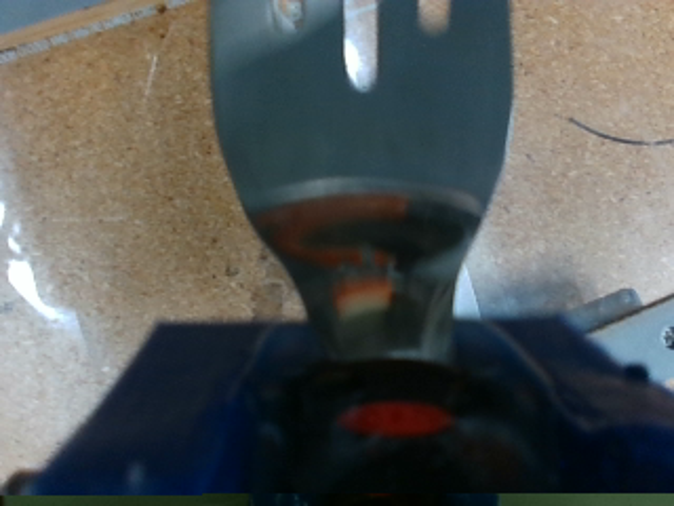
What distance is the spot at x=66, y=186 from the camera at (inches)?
8.8 in
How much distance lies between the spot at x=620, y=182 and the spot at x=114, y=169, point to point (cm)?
19.0 cm
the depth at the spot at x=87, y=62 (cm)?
22.2 cm
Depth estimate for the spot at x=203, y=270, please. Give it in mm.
232 mm
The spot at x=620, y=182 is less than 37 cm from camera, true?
yes
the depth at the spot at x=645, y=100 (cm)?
25.5 cm
